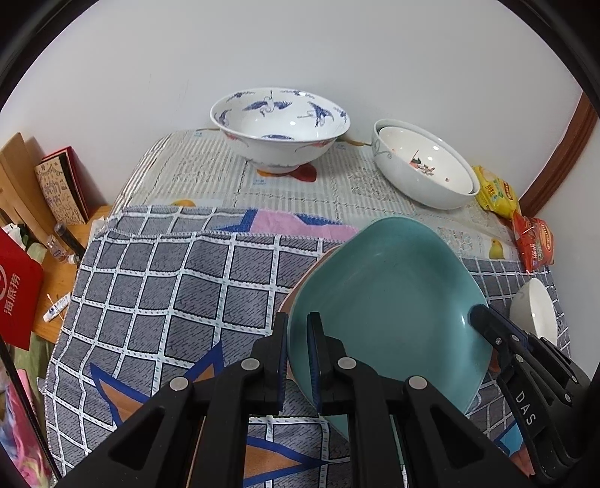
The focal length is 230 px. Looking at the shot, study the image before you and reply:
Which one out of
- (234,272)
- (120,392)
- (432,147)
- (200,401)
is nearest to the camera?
(200,401)

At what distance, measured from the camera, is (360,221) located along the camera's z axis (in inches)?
10.70

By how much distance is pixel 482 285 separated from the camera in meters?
0.250

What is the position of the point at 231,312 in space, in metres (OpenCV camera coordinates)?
(-0.056, 0.044, 0.190)

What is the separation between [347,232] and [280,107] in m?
0.240

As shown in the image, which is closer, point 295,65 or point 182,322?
point 182,322

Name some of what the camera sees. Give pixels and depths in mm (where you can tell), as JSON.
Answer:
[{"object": "blue-and-white crane bowl", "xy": [279, 124], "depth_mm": 323}, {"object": "grey checked cloth", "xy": [168, 282], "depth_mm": 186}, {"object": "square teal plate", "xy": [389, 293], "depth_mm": 146}, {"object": "red bag", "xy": [18, 293]}]

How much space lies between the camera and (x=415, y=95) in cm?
29.4

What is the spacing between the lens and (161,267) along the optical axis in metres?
0.194

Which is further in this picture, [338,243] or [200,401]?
[338,243]

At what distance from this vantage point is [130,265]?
0.630 feet

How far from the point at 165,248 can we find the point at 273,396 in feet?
0.642

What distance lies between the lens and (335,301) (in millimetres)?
135

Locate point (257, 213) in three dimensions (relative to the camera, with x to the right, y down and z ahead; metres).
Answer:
(-0.043, -0.051, 0.242)

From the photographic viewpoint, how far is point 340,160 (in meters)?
0.339

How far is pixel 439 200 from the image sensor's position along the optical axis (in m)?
0.261

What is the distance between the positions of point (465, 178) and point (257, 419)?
437 millimetres

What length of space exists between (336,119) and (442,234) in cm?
22.1
